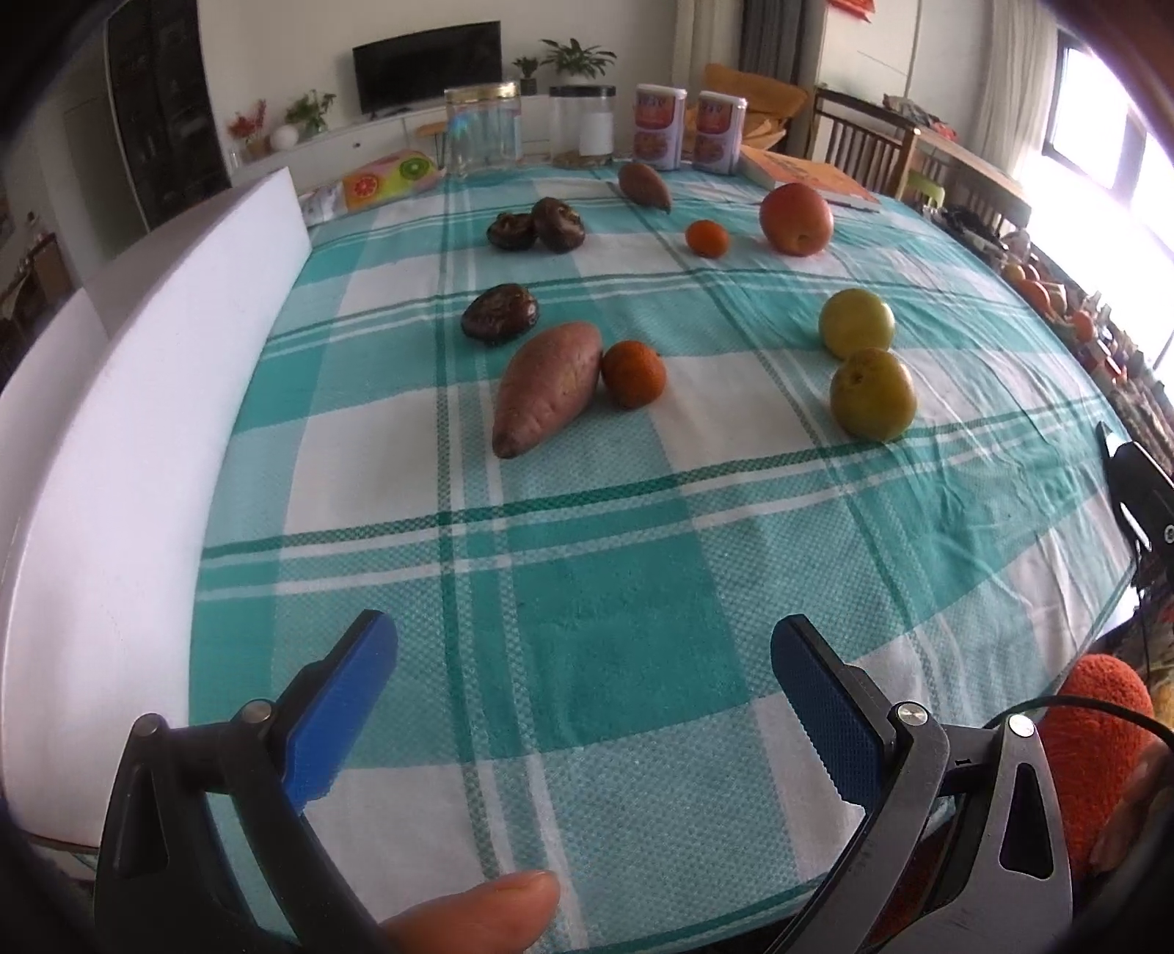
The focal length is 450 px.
Prompt: If a sensor reports each object's distance from the lens in meters, which reading would be higher, the mandarin near [633, 373] or the red apple?
Response: the red apple

Prompt: Would a depth camera at this viewpoint give the mandarin near [633, 373] a lesser depth reading than the red apple?
Response: yes

Prompt: Sharing only one half of the picture, right or left, which half would mostly show the red apple?
Response: right

